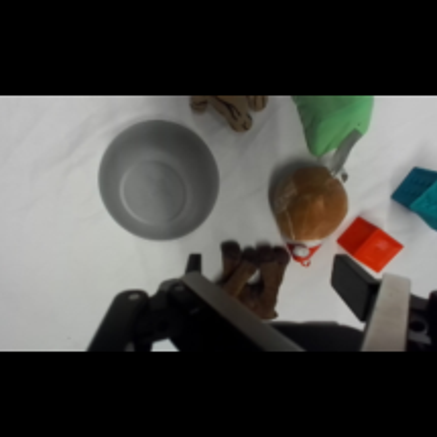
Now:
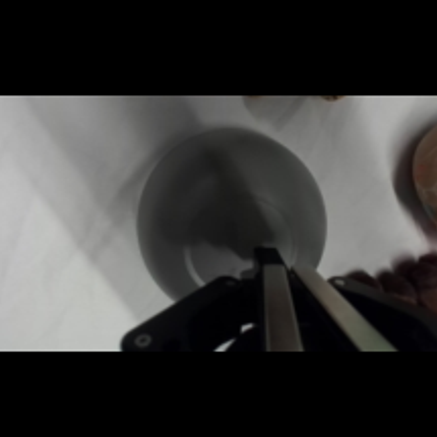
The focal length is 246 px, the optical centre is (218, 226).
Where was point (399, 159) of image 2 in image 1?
[275, 181]
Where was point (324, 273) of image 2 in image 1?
[212, 235]
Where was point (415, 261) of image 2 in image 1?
[271, 247]
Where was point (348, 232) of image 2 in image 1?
[234, 215]
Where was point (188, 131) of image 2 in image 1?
[152, 116]
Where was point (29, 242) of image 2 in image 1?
[29, 147]
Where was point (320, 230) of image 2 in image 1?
[207, 202]
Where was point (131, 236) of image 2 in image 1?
[97, 167]
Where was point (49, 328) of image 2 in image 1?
[24, 207]
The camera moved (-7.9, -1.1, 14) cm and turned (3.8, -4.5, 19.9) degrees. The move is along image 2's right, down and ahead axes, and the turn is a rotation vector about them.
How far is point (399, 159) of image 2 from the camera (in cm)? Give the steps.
In image 1: (275, 181)
Lens distortion: small
With the camera's turn undone = (275, 181) rotated by (-3.8, 4.5, -19.9) degrees = (278, 177)
Disparity in x = 278 - 399 = -121 px
Pixels from centre = 278 - 218 = 60 px
Depth = (focal length * move right - pixels from centre * move ahead) / disparity = (246 * (-7.9) - 60 * 14) / (-121) = (-1943.4 - 840) / (-121) = -2783.4 / (-121) = 23.0 cm
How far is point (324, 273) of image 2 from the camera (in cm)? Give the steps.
In image 1: (212, 235)
Lens distortion: small
With the camera's turn undone = (212, 235) rotated by (-3.8, 4.5, -19.9) degrees = (237, 249)
Disparity in x = 237 - 324 = -87 px
Pixels from centre = 237 - 218 = 19 px
Depth = (focal length * move right - pixels from centre * move ahead) / disparity = (246 * (-7.9) - 19 * 14) / (-87) = (-1943.4 - 266) / (-87) = -2209.4 / (-87) = 25.4 cm
